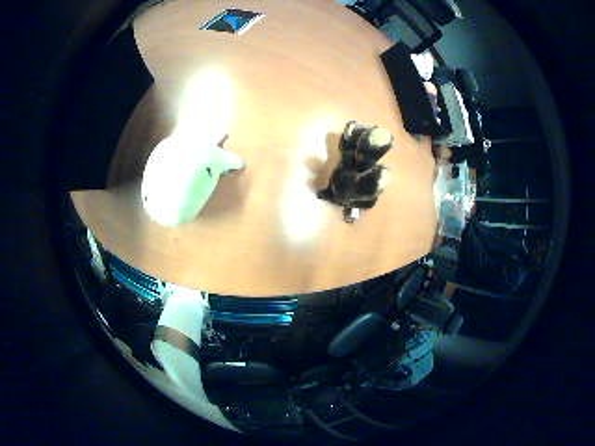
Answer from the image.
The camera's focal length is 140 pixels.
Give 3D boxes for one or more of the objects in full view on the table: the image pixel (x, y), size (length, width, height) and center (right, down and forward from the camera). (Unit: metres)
- brown plush toy: [356, 183]; [0.214, 0.104, 0.135]; [0.106, -0.088, 0.234] m

